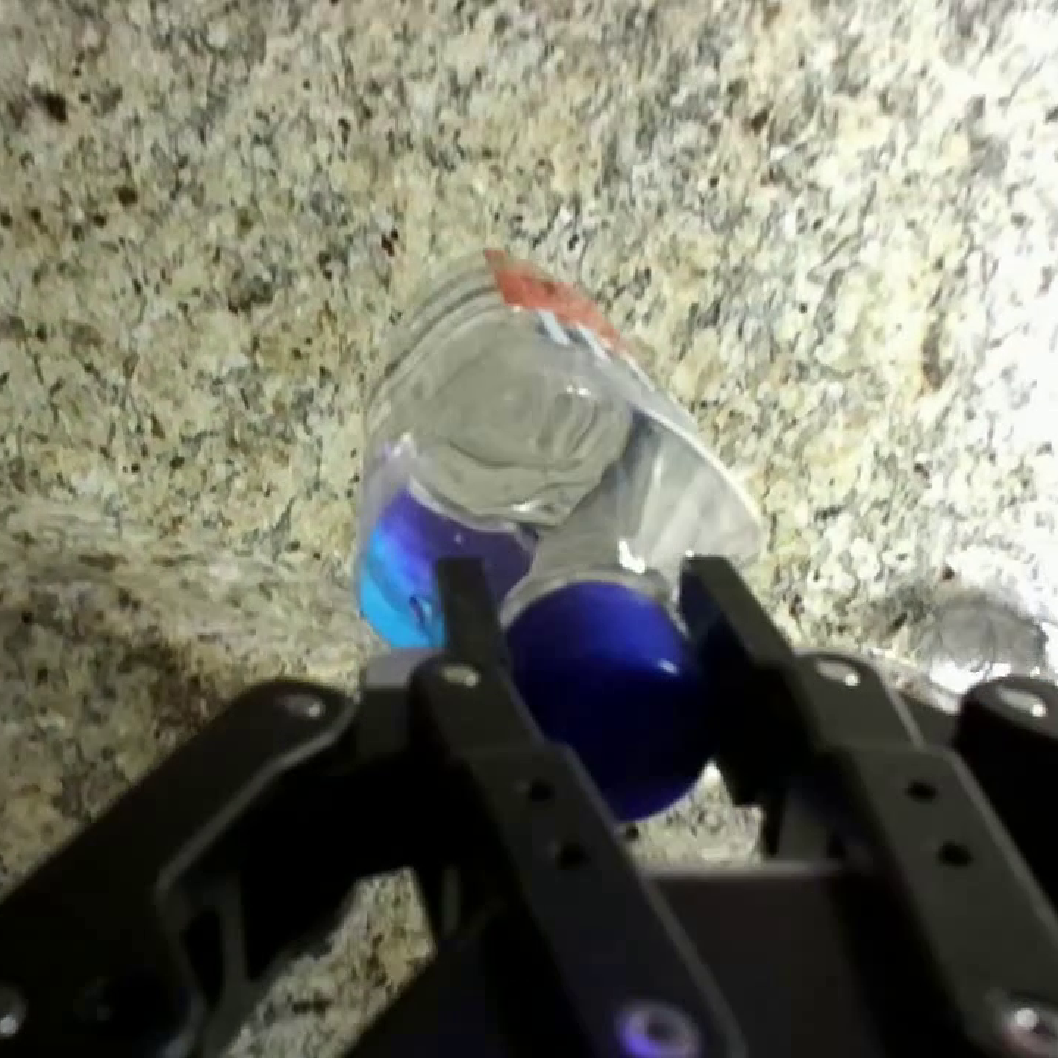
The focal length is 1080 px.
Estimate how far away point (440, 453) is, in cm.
19.2
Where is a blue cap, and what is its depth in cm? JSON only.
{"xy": [609, 681], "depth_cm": 13.9}
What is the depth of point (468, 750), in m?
0.109
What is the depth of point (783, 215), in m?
0.448
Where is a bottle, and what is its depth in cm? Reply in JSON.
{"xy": [544, 472], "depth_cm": 18.1}
